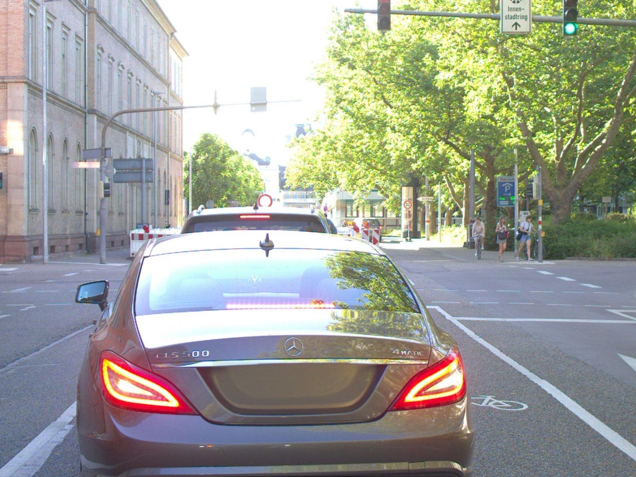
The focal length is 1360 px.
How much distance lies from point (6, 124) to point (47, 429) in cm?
3577

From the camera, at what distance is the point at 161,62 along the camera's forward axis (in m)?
75.5

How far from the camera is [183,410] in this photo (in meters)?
5.67

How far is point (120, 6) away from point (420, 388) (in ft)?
187

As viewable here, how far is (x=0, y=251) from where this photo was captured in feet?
145

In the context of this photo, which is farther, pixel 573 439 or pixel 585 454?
pixel 573 439

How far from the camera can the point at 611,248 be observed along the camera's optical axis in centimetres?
4934

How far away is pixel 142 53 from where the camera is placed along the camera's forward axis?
68438mm

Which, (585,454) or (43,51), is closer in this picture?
(585,454)

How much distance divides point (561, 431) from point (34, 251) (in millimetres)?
36158

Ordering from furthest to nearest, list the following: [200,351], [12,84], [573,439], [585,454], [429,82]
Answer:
[429,82], [12,84], [573,439], [585,454], [200,351]

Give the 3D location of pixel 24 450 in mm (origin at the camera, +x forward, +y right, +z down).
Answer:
(9117, -1967, 1409)

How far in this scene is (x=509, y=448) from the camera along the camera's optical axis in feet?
30.0

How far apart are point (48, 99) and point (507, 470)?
4000 centimetres

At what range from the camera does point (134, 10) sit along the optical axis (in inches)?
2592

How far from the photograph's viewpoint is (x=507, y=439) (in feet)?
31.0

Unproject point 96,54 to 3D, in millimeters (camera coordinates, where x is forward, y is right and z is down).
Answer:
(56218, -9139, -7537)

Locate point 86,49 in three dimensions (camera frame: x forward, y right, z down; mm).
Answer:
(53879, -9143, -7450)

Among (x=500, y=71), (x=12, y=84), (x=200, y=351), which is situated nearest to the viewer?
(x=200, y=351)

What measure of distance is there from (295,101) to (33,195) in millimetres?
9734

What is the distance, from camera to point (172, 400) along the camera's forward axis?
568 cm

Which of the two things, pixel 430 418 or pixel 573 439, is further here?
pixel 573 439

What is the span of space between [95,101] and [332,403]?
2029 inches
